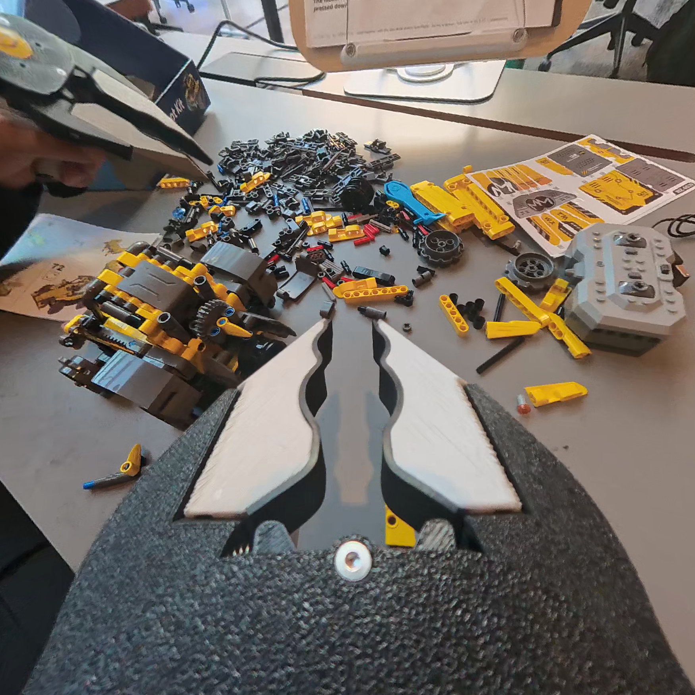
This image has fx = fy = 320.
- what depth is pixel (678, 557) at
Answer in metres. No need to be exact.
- About 0.16 metres
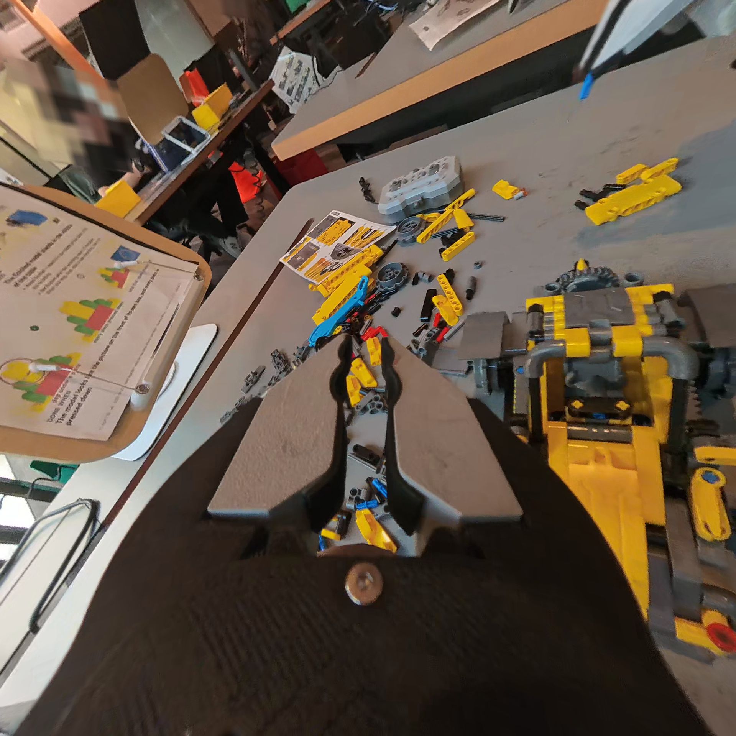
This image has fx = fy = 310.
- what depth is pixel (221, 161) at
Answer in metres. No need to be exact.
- About 1.68 metres
